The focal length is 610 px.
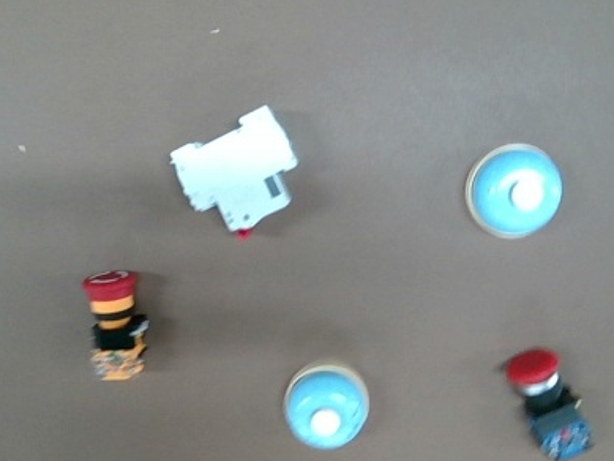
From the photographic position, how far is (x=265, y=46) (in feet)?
1.438

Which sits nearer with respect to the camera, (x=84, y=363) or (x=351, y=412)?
(x=351, y=412)

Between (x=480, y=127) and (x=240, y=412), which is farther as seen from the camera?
(x=240, y=412)

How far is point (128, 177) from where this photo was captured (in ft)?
1.490

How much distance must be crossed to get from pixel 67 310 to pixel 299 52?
0.260 meters

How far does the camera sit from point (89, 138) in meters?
0.452

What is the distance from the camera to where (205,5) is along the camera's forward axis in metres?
0.437

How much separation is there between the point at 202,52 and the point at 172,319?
0.197 meters

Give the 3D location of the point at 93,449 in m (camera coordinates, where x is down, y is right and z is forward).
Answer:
(0.178, -0.174, 0.481)

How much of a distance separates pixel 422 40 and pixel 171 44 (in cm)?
17.5

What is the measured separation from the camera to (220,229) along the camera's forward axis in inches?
17.95

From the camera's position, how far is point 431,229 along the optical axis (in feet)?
1.472

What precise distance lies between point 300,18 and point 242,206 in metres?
0.137

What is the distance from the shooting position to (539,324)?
45.3 centimetres

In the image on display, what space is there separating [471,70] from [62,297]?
1.133ft

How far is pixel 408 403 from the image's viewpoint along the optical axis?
0.465 meters

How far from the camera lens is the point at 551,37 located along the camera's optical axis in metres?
0.429

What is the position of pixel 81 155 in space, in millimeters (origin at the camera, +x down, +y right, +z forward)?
(-55, -166, 454)

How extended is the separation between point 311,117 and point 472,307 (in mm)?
183

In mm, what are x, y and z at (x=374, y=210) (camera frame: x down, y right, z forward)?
(-14, 49, 449)
